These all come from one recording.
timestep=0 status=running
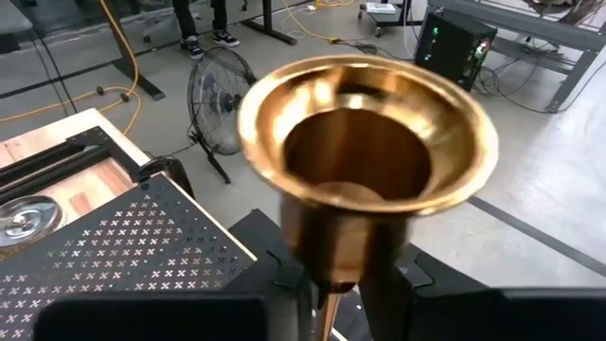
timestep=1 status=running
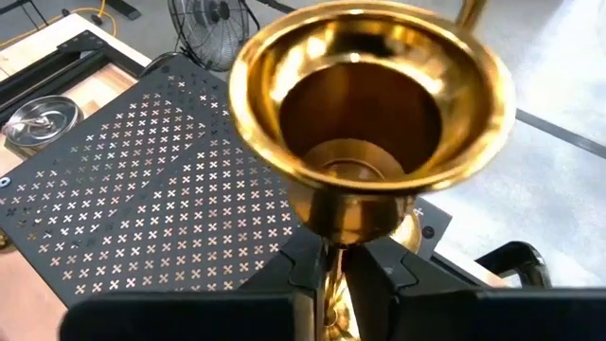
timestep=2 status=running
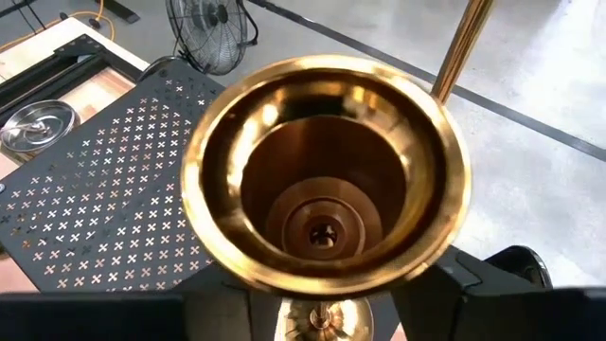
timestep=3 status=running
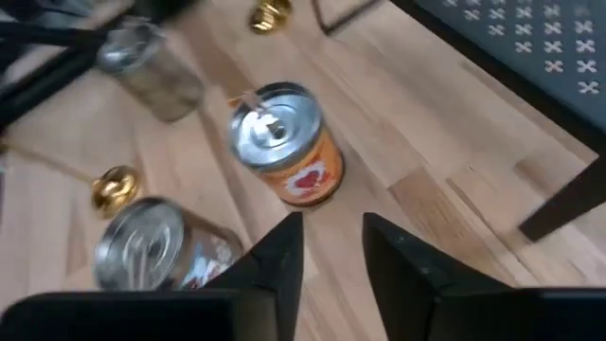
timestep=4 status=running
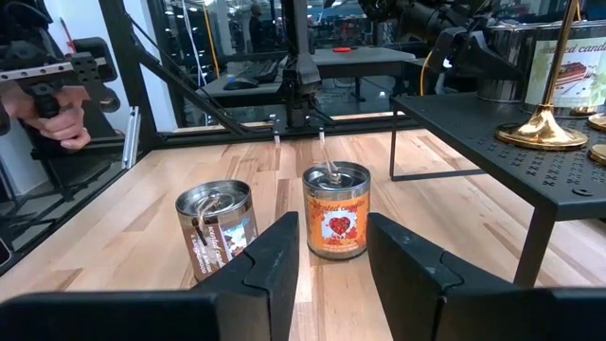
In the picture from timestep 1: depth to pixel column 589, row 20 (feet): 6
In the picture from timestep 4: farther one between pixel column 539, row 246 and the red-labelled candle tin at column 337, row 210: red-labelled candle tin at column 337, row 210
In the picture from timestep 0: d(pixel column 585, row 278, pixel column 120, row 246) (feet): 6
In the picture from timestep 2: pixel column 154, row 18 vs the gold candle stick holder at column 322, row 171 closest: gold candle stick holder at column 322, row 171
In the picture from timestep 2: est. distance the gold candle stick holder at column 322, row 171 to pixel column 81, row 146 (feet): 1
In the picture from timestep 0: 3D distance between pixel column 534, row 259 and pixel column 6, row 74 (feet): 12
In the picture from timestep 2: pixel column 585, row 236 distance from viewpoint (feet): 4
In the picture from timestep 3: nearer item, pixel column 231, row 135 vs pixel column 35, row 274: pixel column 231, row 135
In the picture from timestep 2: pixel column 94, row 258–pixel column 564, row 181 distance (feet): 6
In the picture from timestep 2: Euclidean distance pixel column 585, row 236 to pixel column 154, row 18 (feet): 9
